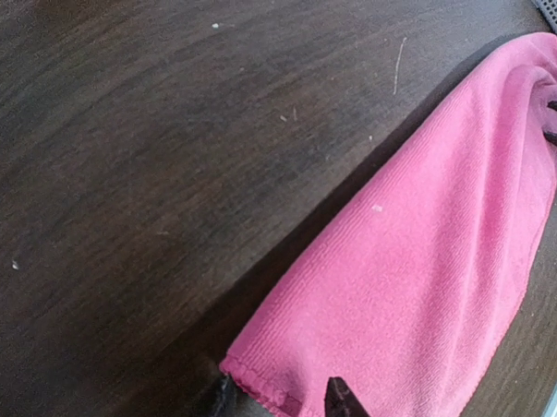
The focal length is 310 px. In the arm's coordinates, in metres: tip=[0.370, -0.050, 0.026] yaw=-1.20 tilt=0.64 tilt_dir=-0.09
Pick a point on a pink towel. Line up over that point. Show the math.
Pink towel: at (435, 268)
Going straight down, the gripper lands at: (274, 385)
Offset right in the picture ~ 0.081 m
Offset up in the picture ~ 0.041 m
Picture right, in the arm's axes = (cos(yaw), sin(yaw)) = (cos(-1.20), sin(-1.20)) = (0.362, -0.932)
Picture up, in the arm's axes = (-sin(yaw), cos(yaw)) = (0.932, 0.362)
Move = offset right * picture right + offset up * picture up = 0.081 * (0.362, -0.932) + 0.041 * (0.932, 0.362) = (0.068, -0.061) m
Target = tip + move = (0.370, -0.050) + (0.068, -0.061) = (0.438, -0.111) m
Distance to move = sqrt(0.068**2 + (-0.061)**2) = 0.091 m
Lined up already (within 0.02 m)? 0.091 >= 0.02, so no
